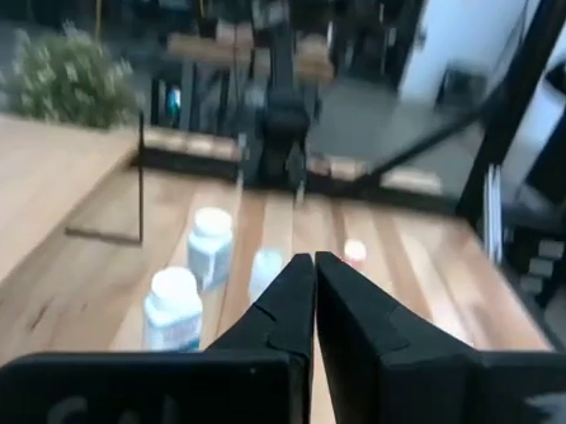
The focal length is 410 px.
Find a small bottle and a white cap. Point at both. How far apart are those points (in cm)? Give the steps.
Small bottle: pixel (173, 304), depth ≈ 35.4 cm
White cap: pixel (212, 218), depth ≈ 47.2 cm
Difference in the image plane ≈ 7.0 cm
Depth difference = 47.2 - 35.4 = 11.8 cm
Straight-line distance = sqrt(difference in the image plane^2 + depth difference^2) = sqrt(7.0^2 + 11.8^2) = 13.7 cm
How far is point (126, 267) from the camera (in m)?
0.502
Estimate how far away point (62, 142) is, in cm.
43.4
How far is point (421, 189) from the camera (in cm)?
82.4
